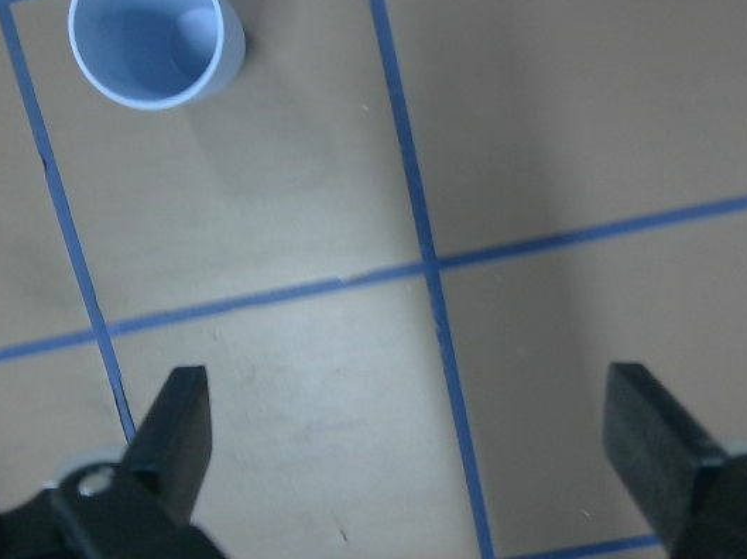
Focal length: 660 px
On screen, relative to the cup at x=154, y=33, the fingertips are lower.
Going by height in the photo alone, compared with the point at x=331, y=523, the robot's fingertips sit higher.
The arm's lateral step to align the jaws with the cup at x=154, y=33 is 14.7 cm to the left.
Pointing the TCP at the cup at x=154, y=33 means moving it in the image up.
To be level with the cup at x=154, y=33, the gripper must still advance 28.0 cm.
